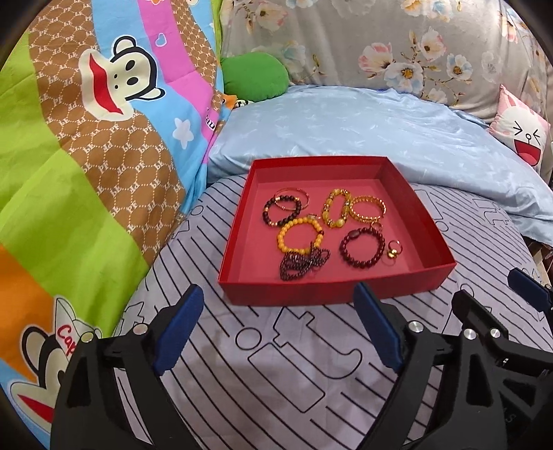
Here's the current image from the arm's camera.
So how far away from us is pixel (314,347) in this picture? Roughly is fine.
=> 17 cm
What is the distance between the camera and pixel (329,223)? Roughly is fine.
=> 29 cm
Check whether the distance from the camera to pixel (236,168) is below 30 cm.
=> no
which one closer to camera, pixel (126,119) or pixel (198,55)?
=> pixel (126,119)
